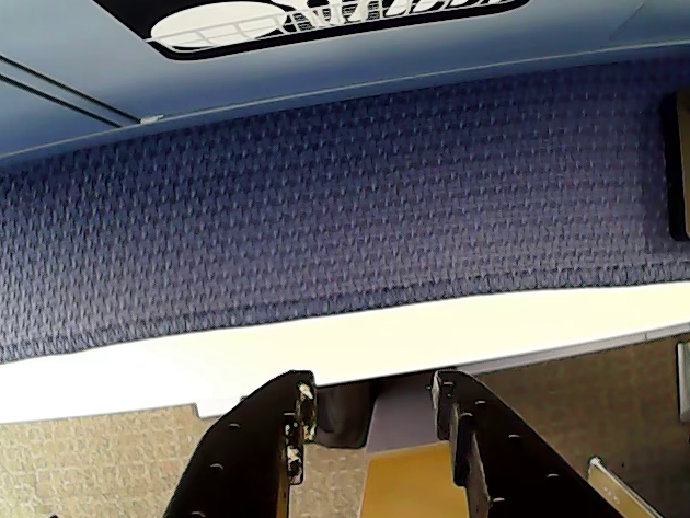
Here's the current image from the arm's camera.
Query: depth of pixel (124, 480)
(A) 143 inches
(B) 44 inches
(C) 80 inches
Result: (B)
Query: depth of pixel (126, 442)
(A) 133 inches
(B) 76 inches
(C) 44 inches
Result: (C)
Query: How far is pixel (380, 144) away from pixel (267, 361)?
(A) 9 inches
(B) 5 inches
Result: (B)
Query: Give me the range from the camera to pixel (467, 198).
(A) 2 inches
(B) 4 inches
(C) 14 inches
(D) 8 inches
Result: (C)
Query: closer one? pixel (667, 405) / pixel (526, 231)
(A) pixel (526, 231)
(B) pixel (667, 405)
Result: (A)
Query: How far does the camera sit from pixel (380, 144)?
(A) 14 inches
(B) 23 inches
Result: (A)
